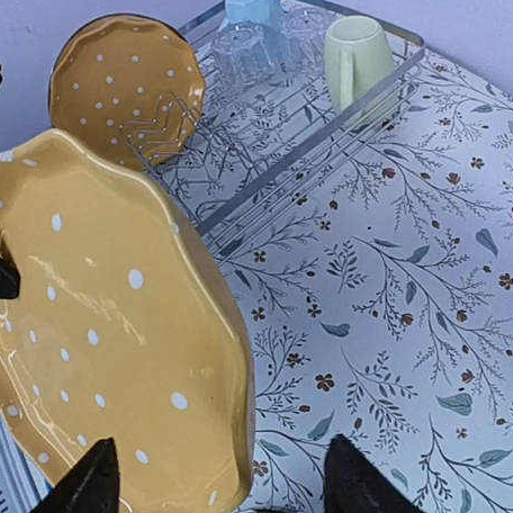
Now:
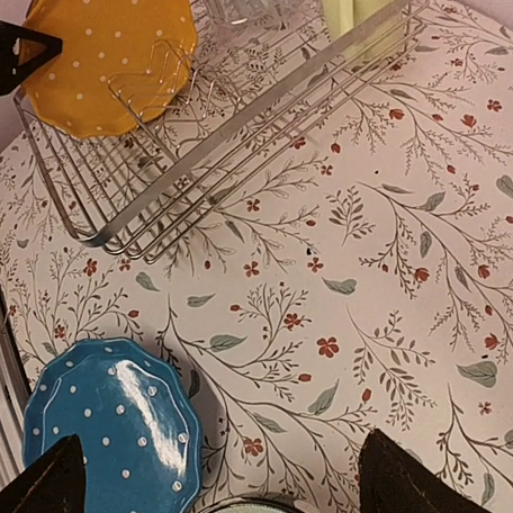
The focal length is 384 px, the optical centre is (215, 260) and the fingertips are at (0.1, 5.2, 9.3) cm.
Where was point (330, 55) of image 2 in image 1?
[335, 127]
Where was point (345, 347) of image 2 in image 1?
[340, 382]
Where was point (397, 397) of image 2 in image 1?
[385, 425]
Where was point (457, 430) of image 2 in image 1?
[437, 452]
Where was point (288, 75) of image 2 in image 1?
[295, 139]
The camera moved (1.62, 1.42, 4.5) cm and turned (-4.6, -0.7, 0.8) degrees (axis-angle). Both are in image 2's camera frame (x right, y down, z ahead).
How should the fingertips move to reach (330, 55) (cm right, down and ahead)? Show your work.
Same point in image 1: (335, 127)
Lens distortion: too large to triangulate
Estimated depth ≈ 24.9 cm
Right of the camera ≈ 8.5 cm
Down from the camera ≈ -15.2 cm
Offset = (right, down, depth) - fingertips = (8.5, -15.2, 24.9) - (0.1, 5.2, 9.3) = (8.4, -20.4, 15.6) cm
Is that point where the fingertips would close? no
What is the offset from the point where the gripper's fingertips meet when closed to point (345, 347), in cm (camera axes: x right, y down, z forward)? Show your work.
Same point in image 1: (340, 382)
Lens distortion: too large to triangulate
Estimated depth ≈ 27.4 cm
Right of the camera ≈ 9.9 cm
Down from the camera ≈ 6.6 cm
Offset = (right, down, depth) - fingertips = (9.9, 6.6, 27.4) - (0.1, 5.2, 9.3) = (9.8, 1.4, 18.1) cm
Is that point where the fingertips would close? no
